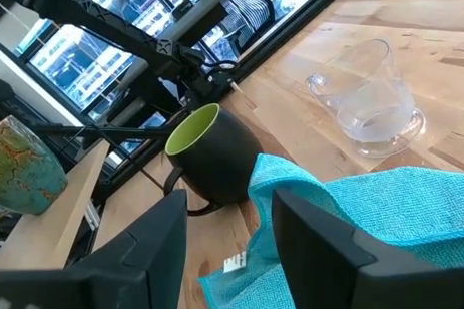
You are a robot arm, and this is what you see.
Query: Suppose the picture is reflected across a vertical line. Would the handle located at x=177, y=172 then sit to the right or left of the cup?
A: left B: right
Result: A
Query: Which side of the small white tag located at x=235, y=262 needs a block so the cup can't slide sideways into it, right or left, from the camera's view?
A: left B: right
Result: A
